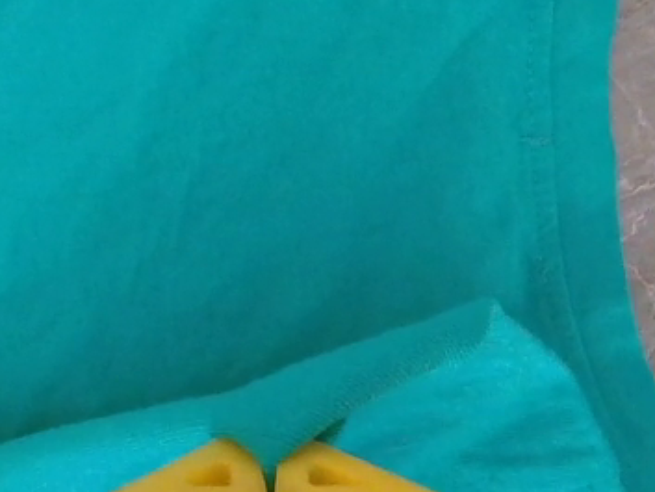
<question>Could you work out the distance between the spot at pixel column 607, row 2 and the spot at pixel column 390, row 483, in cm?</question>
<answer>Around 15.4 cm.</answer>
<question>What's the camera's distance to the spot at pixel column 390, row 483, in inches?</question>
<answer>Around 3.1 in.</answer>
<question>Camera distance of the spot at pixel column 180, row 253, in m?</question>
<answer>Around 0.215 m.</answer>
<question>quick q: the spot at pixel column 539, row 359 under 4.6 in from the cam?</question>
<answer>No.</answer>
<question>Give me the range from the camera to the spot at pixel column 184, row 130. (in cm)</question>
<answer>Around 21.0 cm.</answer>
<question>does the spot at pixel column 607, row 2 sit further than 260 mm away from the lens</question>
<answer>No.</answer>
